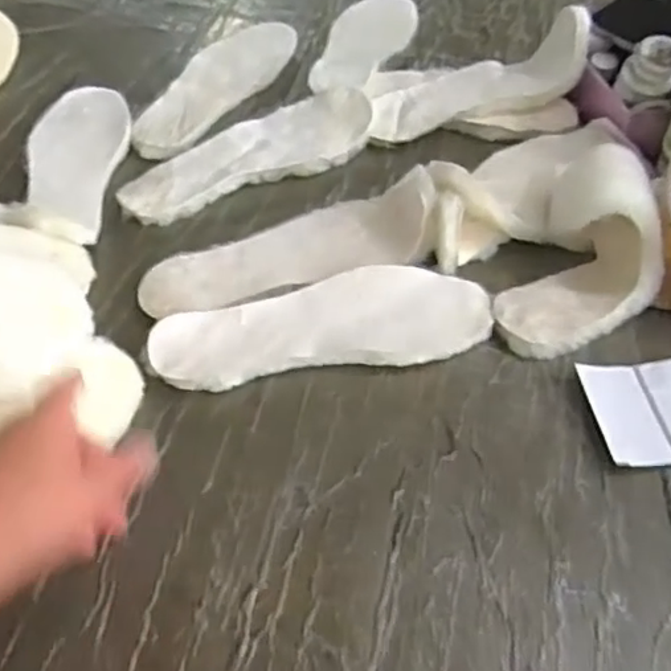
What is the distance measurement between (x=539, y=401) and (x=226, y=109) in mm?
460

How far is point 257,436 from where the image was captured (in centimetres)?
57.0

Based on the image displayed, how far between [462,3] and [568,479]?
69.4 cm

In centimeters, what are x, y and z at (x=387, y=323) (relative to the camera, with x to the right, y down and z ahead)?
(4.1, -1.0, 62.5)

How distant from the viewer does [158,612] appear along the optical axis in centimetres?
47.9

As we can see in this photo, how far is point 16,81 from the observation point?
87.0 centimetres

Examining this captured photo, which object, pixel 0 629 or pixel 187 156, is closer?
pixel 0 629

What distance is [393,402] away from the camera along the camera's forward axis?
59.1 cm

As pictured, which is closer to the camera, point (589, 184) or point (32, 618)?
point (32, 618)

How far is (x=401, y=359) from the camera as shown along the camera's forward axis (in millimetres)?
609

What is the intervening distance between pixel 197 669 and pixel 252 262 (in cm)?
33.6

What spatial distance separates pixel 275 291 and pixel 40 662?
324mm

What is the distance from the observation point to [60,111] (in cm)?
79.8

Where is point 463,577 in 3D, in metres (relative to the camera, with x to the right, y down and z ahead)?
(0.081, 0.154, 0.498)

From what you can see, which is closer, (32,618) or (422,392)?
(32,618)

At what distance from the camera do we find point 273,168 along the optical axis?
29.85 inches

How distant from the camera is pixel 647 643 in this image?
47.3cm

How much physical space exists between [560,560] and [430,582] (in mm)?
87

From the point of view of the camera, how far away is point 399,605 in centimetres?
48.5

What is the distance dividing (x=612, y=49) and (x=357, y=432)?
521mm

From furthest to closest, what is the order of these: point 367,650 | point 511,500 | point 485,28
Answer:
point 485,28, point 511,500, point 367,650

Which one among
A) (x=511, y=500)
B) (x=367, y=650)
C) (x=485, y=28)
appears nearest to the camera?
(x=367, y=650)

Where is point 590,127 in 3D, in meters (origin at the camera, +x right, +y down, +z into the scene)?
(0.258, -0.210, 0.790)
